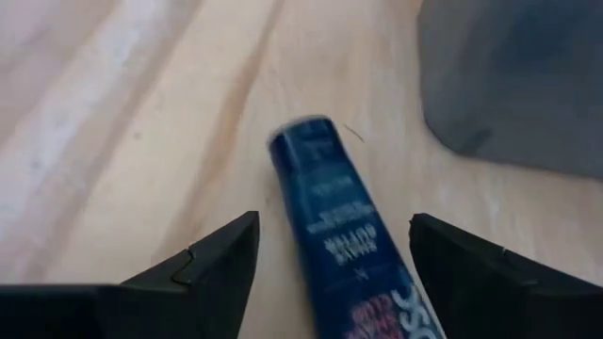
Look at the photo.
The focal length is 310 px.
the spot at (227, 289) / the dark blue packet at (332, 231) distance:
0.041 metres
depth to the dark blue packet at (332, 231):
0.104 metres
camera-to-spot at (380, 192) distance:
0.135 metres
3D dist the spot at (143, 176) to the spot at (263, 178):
0.051 metres
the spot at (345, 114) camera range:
0.155 metres
